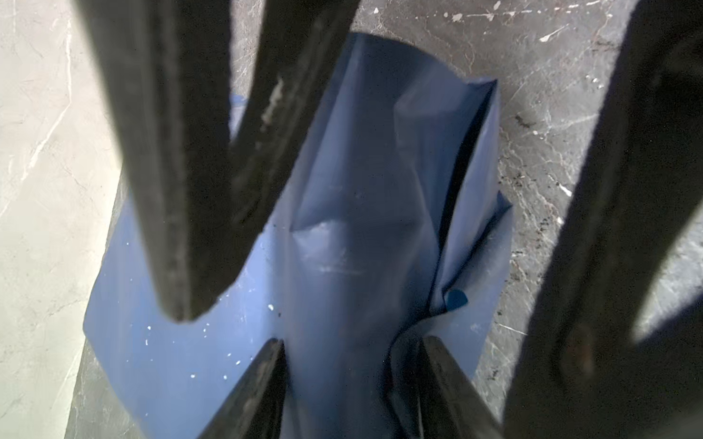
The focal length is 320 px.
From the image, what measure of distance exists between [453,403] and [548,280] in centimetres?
7.8

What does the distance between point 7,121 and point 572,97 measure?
0.538 m

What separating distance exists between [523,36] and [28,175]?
0.509 m

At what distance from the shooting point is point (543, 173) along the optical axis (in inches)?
5.21

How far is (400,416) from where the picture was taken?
0.286 ft

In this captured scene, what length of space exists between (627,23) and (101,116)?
0.548 meters

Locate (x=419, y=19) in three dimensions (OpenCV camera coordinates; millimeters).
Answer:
(41, -113, 181)

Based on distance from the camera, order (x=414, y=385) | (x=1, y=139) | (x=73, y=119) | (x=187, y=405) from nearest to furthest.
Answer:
(x=414, y=385), (x=187, y=405), (x=1, y=139), (x=73, y=119)

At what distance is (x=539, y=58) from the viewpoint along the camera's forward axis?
0.140m

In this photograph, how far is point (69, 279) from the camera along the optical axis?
1.294 feet

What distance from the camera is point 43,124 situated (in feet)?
1.245

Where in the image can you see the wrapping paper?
[341,232]

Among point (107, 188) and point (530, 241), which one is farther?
point (107, 188)

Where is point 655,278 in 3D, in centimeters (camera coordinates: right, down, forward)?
(10.3, 1.8, 11.0)

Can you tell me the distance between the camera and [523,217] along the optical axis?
0.441 ft

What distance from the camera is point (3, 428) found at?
350 millimetres

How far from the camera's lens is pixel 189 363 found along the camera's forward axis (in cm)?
12.6

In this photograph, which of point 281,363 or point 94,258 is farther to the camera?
point 94,258
